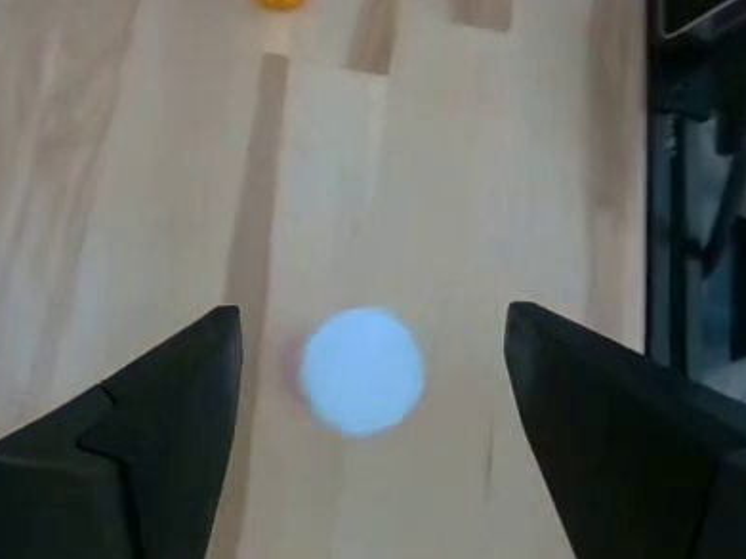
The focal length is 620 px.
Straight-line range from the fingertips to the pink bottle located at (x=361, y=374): 0.024 m.
